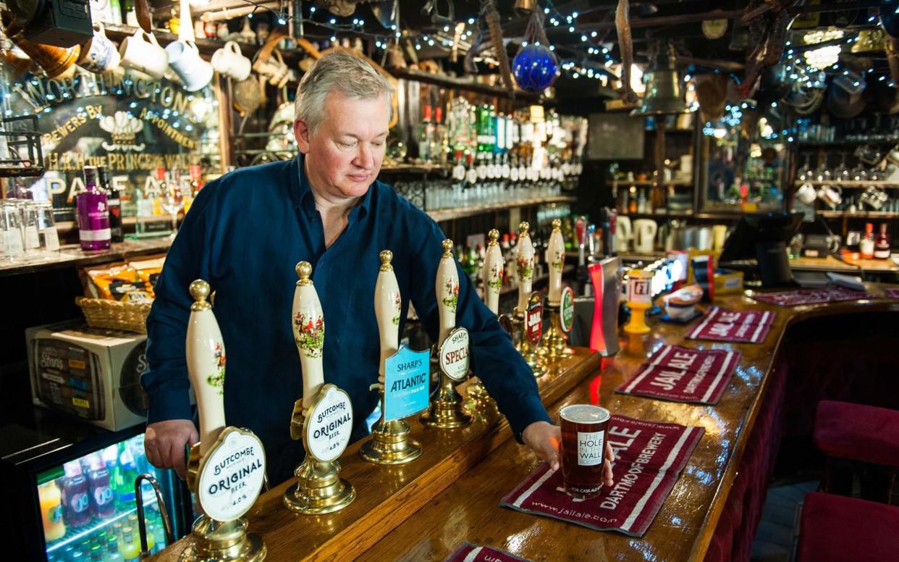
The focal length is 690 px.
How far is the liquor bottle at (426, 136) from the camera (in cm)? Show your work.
Endpoints: (430, 104), (424, 161)
True size: about 38.9 cm
Apparent size = sqrt((430 - 424)^2 + (161 - 104)^2) = 57 px
Depth = focal length * true size / apparent size = 690 * 38.9 / 57 = 470.9 cm
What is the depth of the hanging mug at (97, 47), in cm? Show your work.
Endpoints: (103, 26), (82, 67)
True size: about 16.8 cm
Apparent size = sqrt((103 - 82)^2 + (67 - 26)^2) = 46 px
Depth = focal length * true size / apparent size = 690 * 16.8 / 46 = 252.0 cm
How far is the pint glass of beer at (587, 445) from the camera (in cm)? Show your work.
Endpoints: (584, 404), (584, 499)
True size: about 18.3 cm
Apparent size = 499 - 404 = 95 px
Depth = focal length * true size / apparent size = 690 * 18.3 / 95 = 132.9 cm
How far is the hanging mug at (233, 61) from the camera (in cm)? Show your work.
Endpoints: (219, 48), (244, 80)
True size: about 19.3 cm
Apparent size = sqrt((244 - 219)^2 + (80 - 48)^2) = 41 px
Depth = focal length * true size / apparent size = 690 * 19.3 / 41 = 324.8 cm
